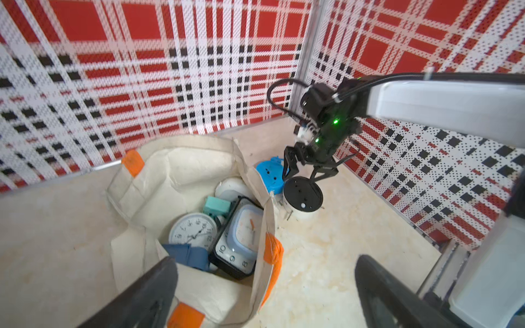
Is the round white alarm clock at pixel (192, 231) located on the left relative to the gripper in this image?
Yes.
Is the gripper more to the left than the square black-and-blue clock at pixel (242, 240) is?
No.
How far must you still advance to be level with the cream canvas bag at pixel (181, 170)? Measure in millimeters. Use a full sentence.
The gripper's remaining advance to be level with the cream canvas bag at pixel (181, 170) is 301 mm.
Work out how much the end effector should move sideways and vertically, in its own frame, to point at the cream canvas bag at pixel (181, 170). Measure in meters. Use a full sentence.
Aligning the claw with the cream canvas bag at pixel (181, 170) in the gripper's own frame takes 0.188 m left and 0.116 m down.
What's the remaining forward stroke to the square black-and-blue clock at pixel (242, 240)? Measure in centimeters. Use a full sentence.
Looking down the gripper's axis, the fingertips are behind the square black-and-blue clock at pixel (242, 240) by 19.0 cm.
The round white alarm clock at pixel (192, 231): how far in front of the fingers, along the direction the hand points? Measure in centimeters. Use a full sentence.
The along-axis distance from the fingertips to the round white alarm clock at pixel (192, 231) works out to 24.3 cm.
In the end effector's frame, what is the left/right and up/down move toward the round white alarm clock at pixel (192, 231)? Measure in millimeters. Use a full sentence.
The alignment correction needed for the round white alarm clock at pixel (192, 231) in gripper coordinates is 163 mm left and 230 mm down.
